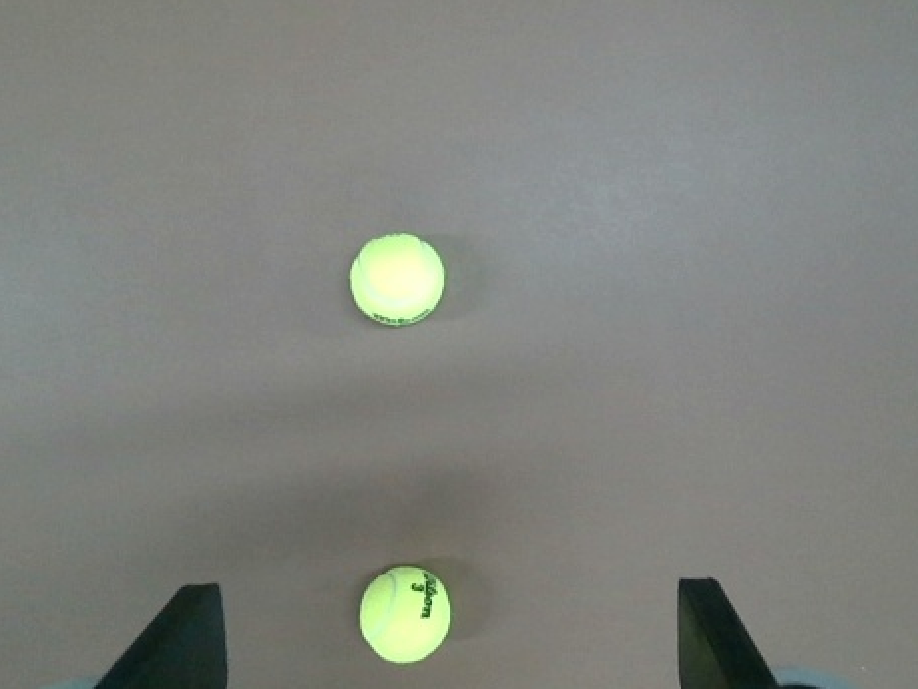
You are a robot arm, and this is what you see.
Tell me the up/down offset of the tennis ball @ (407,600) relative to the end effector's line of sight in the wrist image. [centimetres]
19.2 centimeters down.
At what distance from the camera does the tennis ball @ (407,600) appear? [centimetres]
Estimated at 55.7 centimeters.
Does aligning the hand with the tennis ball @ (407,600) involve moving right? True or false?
false
